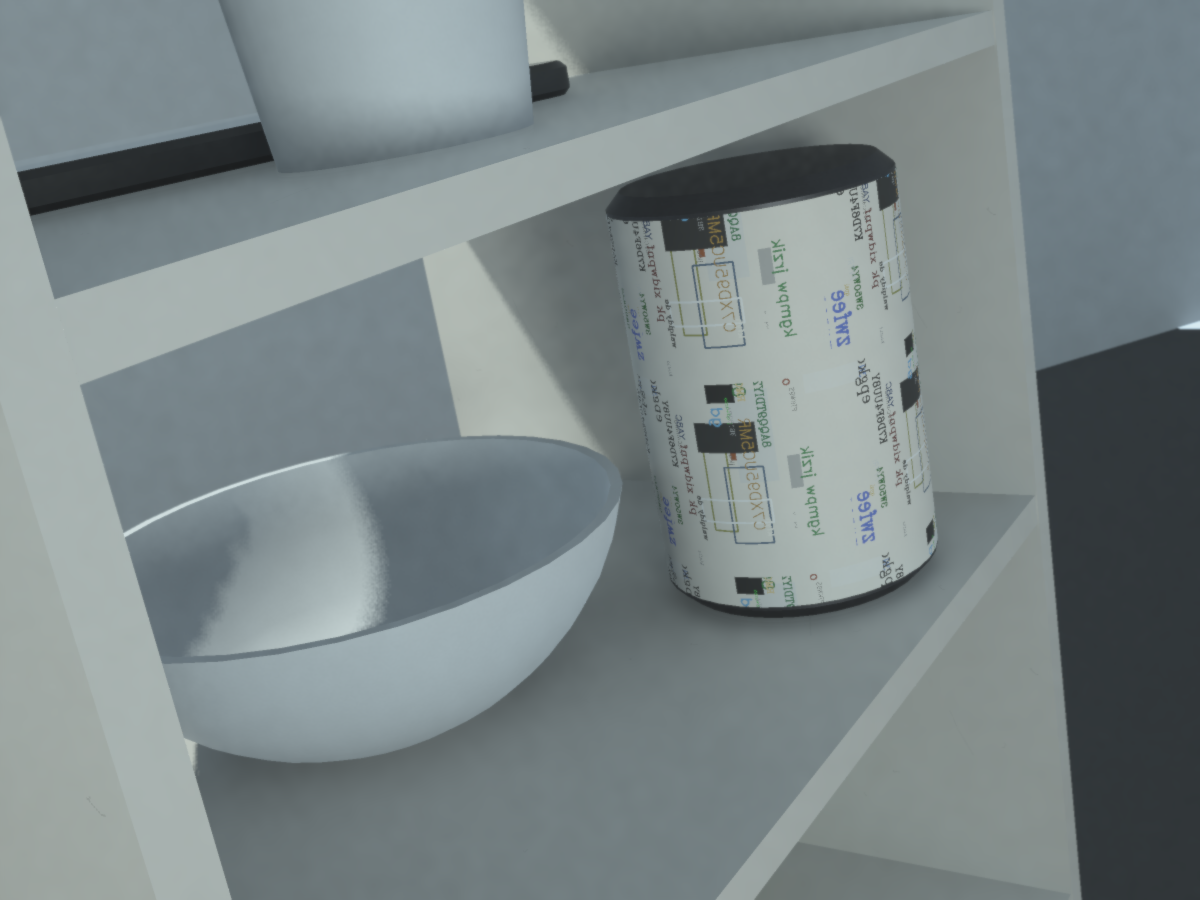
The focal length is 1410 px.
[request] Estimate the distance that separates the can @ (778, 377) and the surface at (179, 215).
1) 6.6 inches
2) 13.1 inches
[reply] 1
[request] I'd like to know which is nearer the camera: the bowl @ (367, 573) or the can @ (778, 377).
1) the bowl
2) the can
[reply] 2
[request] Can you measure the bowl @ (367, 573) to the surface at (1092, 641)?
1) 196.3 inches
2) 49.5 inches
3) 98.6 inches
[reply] 3
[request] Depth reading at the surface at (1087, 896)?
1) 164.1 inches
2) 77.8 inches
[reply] 2
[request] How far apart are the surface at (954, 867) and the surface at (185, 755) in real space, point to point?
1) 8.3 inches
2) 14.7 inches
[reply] 2
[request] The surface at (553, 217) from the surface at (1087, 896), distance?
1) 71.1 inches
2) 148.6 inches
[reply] 1
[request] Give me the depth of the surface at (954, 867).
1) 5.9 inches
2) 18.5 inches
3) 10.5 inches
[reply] 2
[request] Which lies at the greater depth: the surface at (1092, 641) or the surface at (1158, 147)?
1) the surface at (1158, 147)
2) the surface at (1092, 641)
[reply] 1
